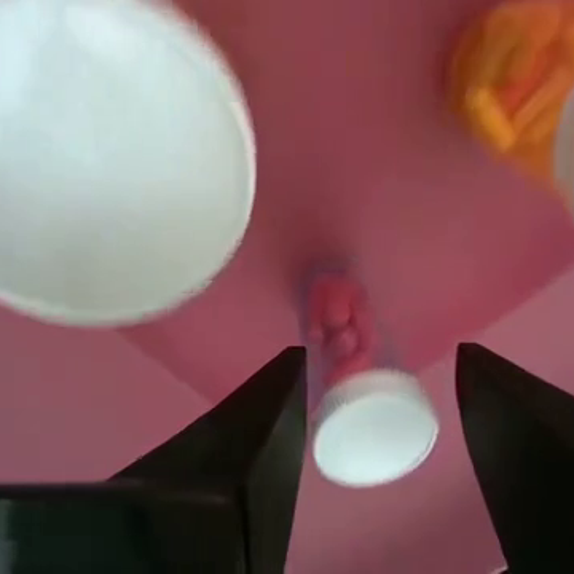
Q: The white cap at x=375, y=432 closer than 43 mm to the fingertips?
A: yes
